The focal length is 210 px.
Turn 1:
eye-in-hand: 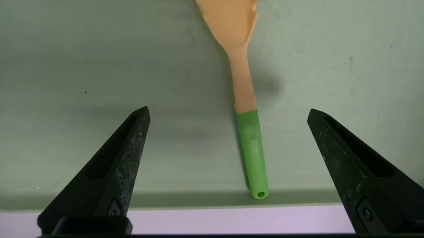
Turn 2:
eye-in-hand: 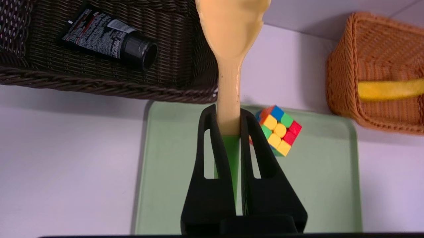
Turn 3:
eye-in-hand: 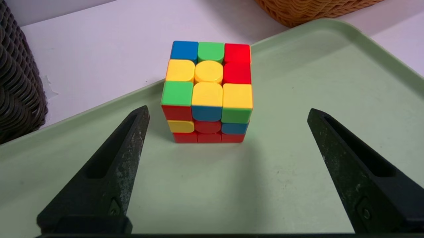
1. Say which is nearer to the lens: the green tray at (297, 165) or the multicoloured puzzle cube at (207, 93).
The multicoloured puzzle cube.
